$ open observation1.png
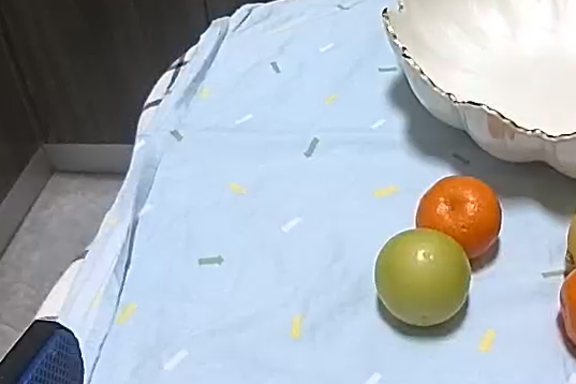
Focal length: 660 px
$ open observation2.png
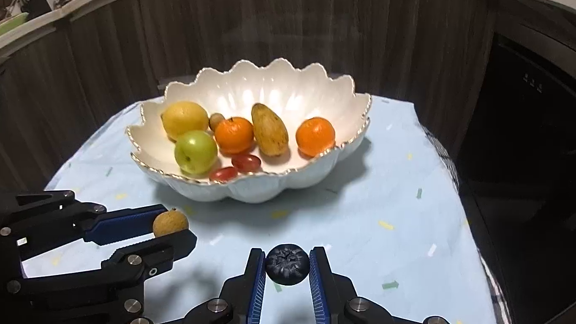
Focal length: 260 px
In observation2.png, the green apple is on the left.
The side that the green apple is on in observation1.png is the right.
